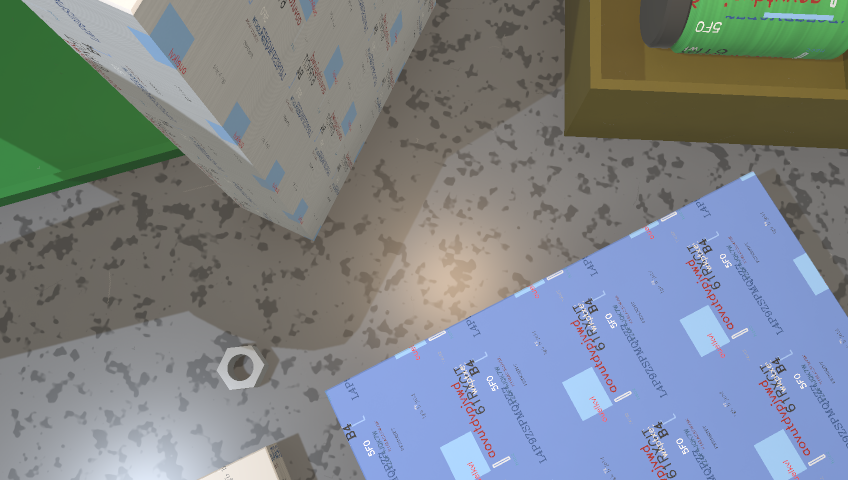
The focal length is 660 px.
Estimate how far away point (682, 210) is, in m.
0.386
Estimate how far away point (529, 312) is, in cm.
37.4
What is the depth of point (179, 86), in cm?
21.7
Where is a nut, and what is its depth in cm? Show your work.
Position in the image: (230, 361)
Endpoints: (217, 370), (268, 364)
Size in the image = √((268 - 217)² + (370 - 364)²) = 51 px
Physical size ≈ 3.1 cm
Depth = focal length · physical size / size in the image = 660 · 3.1 / 51 = 40.1 cm
